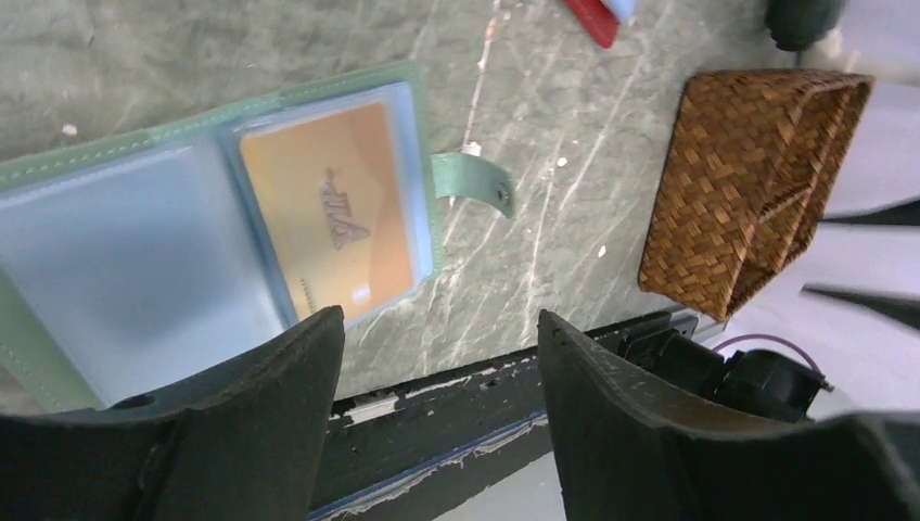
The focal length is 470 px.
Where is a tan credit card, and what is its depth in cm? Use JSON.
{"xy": [320, 163], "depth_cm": 16.9}
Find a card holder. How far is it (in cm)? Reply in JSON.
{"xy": [238, 217], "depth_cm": 16.3}
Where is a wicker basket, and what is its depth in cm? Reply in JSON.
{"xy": [765, 127], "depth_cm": 32.2}
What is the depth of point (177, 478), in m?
0.06
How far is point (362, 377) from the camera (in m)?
0.24
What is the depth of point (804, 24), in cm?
39.2
